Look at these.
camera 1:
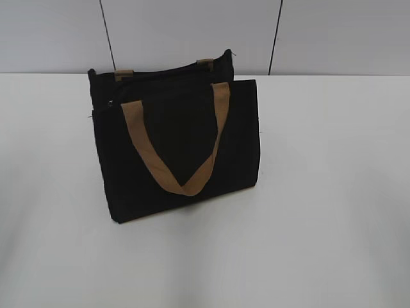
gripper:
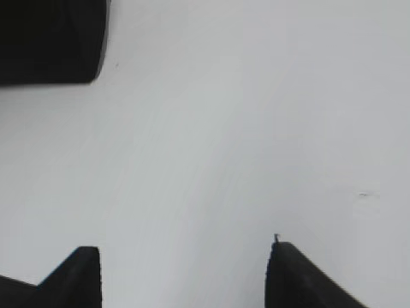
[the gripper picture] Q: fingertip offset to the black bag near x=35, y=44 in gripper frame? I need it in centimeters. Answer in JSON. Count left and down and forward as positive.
{"left_cm": 13.4, "down_cm": -3.4, "forward_cm": 31.9}
